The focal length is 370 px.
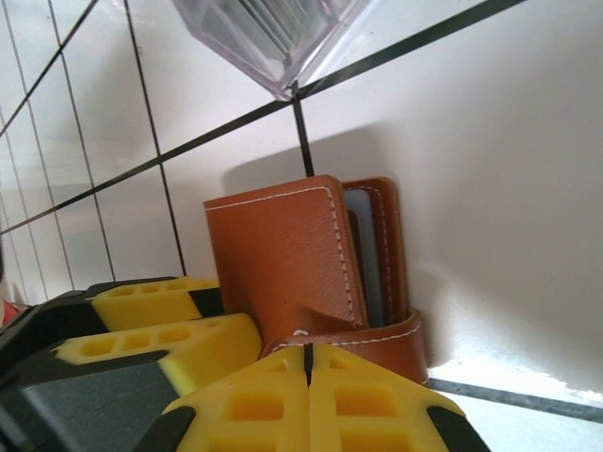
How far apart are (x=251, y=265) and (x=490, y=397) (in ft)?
0.280

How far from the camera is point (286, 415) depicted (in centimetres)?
6.1

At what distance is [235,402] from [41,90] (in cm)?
33.4

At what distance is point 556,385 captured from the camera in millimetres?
93

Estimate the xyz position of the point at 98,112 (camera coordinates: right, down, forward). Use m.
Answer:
(-0.130, -0.075, 0.236)

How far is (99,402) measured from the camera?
0.341ft

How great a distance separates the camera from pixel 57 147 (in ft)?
0.981

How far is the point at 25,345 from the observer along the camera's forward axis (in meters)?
0.134

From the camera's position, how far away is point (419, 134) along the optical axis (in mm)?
104

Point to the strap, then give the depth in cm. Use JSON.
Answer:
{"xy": [377, 344], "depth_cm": 10.3}

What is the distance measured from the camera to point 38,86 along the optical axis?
302mm

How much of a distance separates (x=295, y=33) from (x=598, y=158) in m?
0.091

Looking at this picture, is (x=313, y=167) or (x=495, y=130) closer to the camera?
(x=495, y=130)

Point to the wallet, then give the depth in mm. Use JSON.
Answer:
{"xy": [273, 254], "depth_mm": 125}

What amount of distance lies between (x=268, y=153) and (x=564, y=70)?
9.5cm

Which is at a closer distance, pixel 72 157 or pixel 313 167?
pixel 313 167

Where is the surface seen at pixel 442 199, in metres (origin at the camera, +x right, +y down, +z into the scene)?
(0.039, -0.009, 0.103)

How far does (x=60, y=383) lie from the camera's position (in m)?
0.100

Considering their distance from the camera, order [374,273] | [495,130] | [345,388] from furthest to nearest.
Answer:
1. [374,273]
2. [495,130]
3. [345,388]
